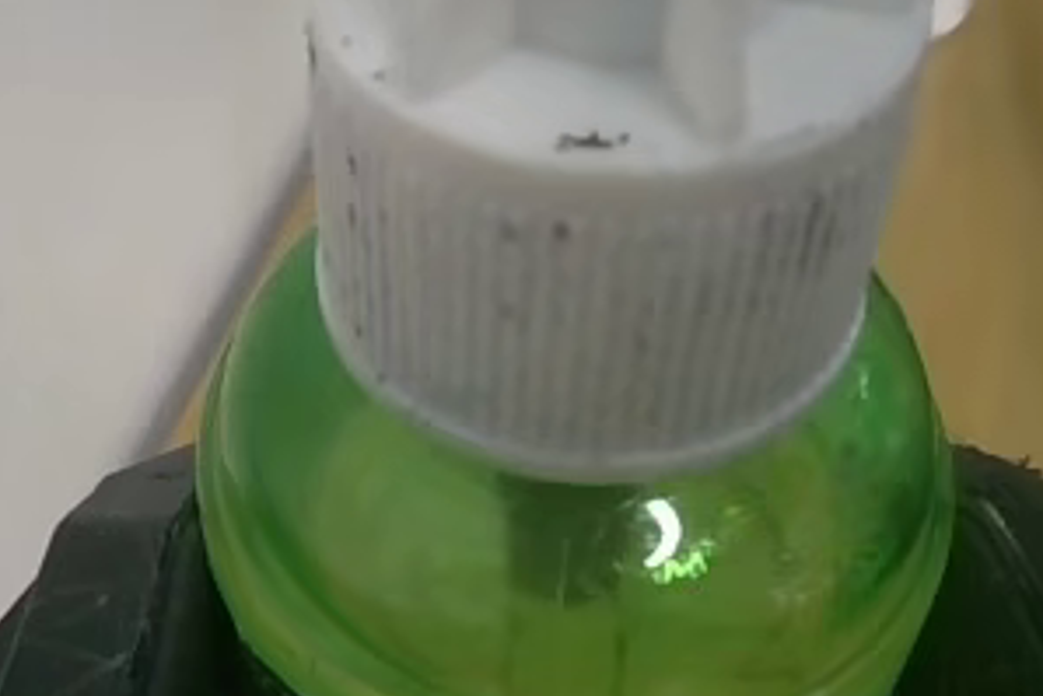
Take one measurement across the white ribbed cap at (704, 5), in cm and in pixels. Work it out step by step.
Physical size: about 2.6 cm
Edge pixels: (316, 5), (929, 5)
Size in the image = 929 - 316 = 613 px
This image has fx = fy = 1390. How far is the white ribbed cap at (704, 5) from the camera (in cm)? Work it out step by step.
Distance = focal length * physical size / size in the image = 1390 * 2.6 / 613 = 5.9 cm
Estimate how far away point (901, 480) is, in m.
0.072
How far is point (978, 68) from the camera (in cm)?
40.6
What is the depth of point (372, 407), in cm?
6.6
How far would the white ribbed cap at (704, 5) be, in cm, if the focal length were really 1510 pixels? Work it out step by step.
Distance = focal length * physical size / size in the image = 1510 * 2.6 / 613 = 6.4 cm
